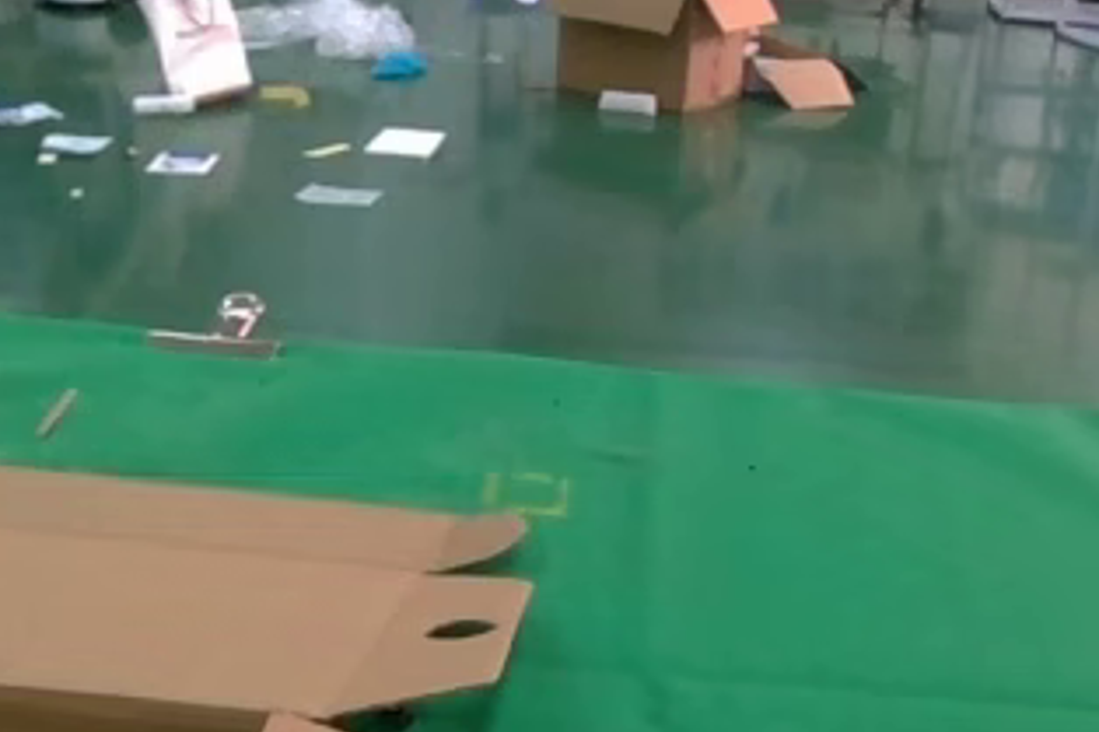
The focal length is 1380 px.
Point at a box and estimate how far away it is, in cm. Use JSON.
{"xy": [649, 36], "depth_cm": 404.0}
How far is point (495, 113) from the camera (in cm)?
397.5
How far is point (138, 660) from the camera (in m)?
0.440
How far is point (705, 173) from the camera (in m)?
3.653
